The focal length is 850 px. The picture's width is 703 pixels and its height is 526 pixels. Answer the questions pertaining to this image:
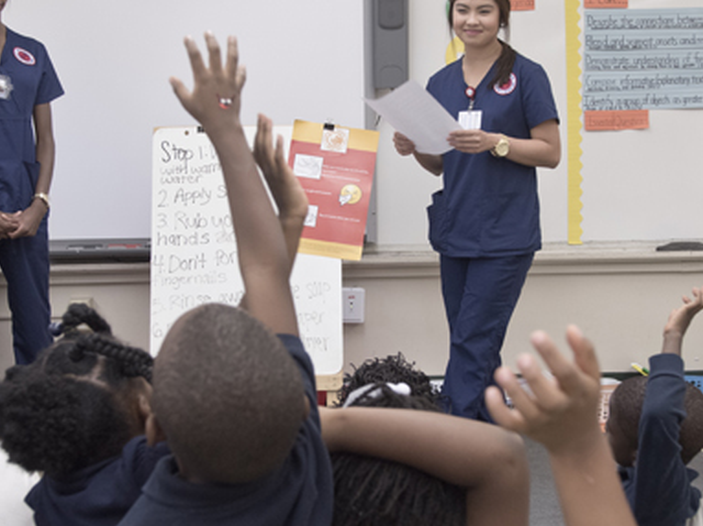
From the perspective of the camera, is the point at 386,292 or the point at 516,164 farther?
the point at 386,292

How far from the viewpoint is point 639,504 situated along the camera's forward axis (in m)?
1.33

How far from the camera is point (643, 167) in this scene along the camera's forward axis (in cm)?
366

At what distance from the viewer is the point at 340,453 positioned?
0.99m

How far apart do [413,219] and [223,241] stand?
0.84 m

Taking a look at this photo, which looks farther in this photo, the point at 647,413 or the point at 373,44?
the point at 373,44

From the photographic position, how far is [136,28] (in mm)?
3310

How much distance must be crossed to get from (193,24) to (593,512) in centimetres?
300

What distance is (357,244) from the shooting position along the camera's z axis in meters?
2.91

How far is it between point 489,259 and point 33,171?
146cm

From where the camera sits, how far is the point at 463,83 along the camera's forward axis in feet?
8.75

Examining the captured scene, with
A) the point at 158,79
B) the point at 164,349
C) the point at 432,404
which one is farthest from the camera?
the point at 158,79

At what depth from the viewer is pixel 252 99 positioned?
3.42m

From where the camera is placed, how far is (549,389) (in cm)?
62

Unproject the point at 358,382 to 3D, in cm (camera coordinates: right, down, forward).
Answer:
(1, 20, 140)

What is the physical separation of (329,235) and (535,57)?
1.27 metres

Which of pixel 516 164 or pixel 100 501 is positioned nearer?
pixel 100 501

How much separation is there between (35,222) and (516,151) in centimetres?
147

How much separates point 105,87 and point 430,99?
158 cm

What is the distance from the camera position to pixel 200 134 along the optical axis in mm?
3245

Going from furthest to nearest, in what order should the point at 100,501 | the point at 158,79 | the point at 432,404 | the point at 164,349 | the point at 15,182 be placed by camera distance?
the point at 158,79, the point at 15,182, the point at 432,404, the point at 100,501, the point at 164,349

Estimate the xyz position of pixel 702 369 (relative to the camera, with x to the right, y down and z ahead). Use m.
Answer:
(1.48, 0.45, 3.69)

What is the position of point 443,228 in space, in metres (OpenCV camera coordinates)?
(0.28, -0.11, 2.65)
